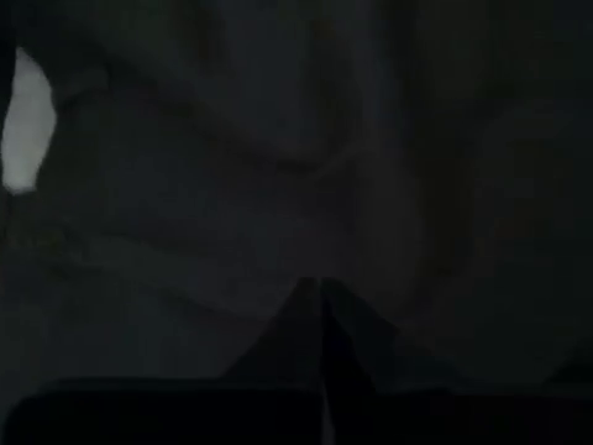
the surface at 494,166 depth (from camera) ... 17.0 cm
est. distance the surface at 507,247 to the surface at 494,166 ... 3.5 cm
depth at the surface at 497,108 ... 17.6 cm
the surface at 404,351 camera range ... 6.6 cm
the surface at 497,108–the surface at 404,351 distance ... 14.7 cm
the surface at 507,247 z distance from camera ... 16.2 cm
